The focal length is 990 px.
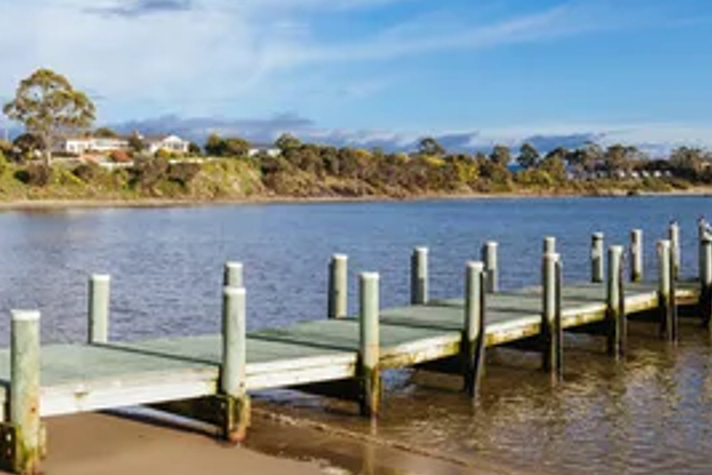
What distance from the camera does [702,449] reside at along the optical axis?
12.6 m

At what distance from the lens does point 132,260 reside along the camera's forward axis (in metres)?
35.7

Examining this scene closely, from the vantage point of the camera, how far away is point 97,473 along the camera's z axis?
9252mm

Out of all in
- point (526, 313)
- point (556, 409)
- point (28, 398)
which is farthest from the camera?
point (526, 313)

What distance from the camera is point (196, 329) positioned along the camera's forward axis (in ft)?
63.8

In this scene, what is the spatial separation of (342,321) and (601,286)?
8.83 metres

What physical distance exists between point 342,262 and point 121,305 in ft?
27.8

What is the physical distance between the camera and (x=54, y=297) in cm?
2431

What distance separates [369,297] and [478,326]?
286 cm

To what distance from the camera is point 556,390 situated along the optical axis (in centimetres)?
1574

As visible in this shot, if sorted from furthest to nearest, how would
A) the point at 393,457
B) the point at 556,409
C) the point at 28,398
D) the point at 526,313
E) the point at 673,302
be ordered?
the point at 673,302
the point at 526,313
the point at 556,409
the point at 393,457
the point at 28,398

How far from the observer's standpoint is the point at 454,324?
15.8 metres

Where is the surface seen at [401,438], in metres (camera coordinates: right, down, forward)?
(0.51, 2.40, 12.16)

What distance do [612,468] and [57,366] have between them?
616 centimetres

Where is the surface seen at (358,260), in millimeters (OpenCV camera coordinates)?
(25, 857, 38506)

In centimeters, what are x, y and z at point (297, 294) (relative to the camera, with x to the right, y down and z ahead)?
(-160, 151, 2629)

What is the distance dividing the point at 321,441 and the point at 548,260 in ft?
22.0

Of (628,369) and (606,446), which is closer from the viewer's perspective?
(606,446)

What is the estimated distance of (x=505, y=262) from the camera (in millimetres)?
38021

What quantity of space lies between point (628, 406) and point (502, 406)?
73.6 inches

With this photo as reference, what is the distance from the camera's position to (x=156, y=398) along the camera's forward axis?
33.9 ft

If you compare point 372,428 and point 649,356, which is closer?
point 372,428
